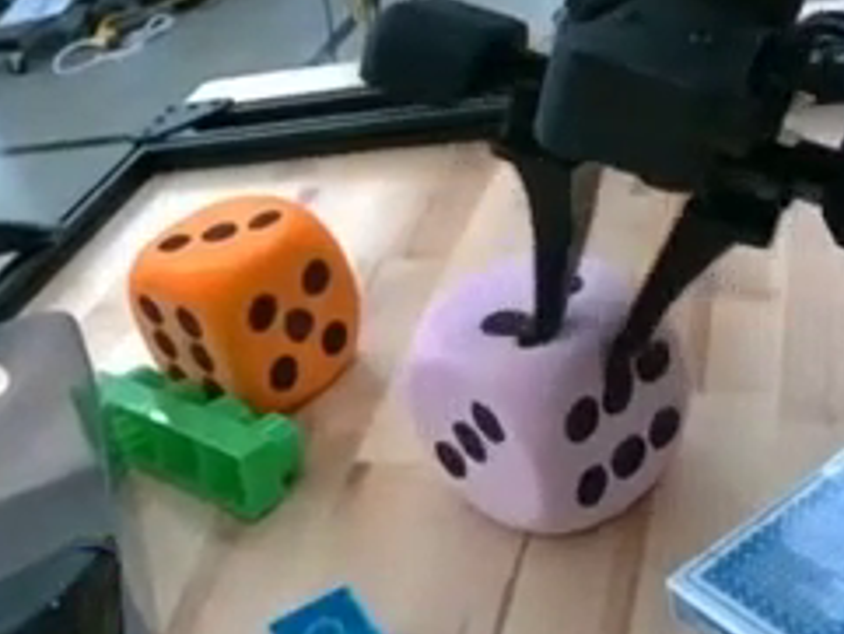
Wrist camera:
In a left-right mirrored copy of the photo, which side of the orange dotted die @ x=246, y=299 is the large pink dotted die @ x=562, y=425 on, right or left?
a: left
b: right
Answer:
a: left
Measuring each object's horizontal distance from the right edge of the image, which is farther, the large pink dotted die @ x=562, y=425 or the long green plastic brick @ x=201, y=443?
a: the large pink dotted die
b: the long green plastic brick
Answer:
b: the long green plastic brick
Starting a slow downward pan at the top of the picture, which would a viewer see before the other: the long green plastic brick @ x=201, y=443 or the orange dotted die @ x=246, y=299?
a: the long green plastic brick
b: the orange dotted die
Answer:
b: the orange dotted die
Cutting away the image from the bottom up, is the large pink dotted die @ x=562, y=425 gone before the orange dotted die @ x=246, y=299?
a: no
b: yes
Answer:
b: yes
